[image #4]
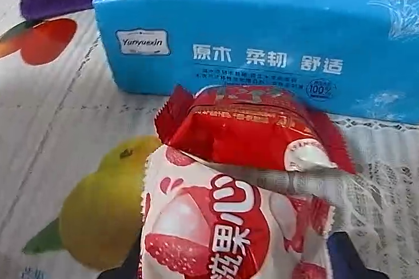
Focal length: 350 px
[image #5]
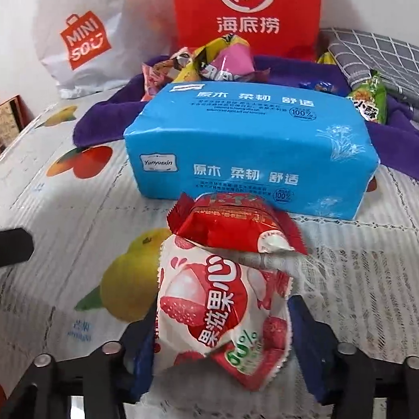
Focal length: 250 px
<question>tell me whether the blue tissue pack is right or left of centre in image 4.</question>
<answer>Right.</answer>
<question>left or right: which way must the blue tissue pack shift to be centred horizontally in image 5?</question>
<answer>Left.</answer>
